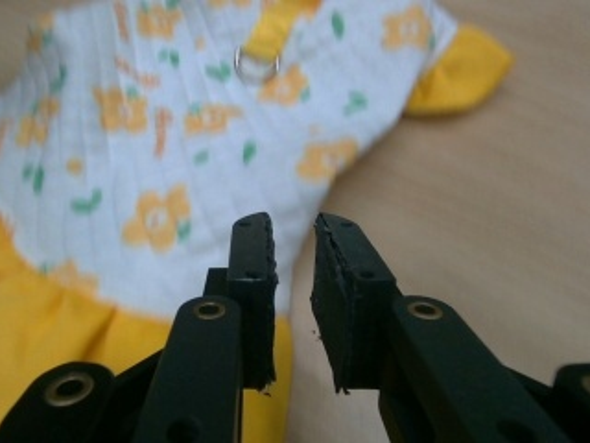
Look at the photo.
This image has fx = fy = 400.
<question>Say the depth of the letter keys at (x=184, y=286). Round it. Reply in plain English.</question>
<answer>I can't spot any letter keys.</answer>
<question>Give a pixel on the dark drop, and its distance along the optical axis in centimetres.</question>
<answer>This image doesn't seem to have a dark drop in it.</answer>
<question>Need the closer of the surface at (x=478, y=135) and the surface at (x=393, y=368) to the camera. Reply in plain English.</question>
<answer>Comparing the surface at (x=478, y=135) with the surface at (x=393, y=368), the nearer to the camera is the surface at (x=393, y=368).</answer>
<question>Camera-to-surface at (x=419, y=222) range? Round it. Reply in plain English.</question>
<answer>From where the picture was taken, the surface at (x=419, y=222) is about 18 cm away.</answer>
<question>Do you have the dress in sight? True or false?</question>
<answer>true</answer>
